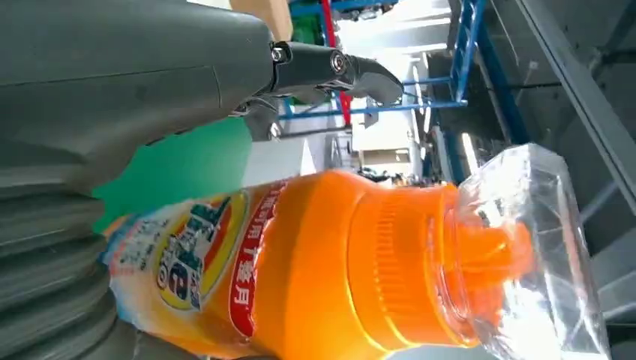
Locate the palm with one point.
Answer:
(113, 83)

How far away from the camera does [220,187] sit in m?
0.816

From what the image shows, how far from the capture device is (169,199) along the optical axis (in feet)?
2.012

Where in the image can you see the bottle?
[315, 262]
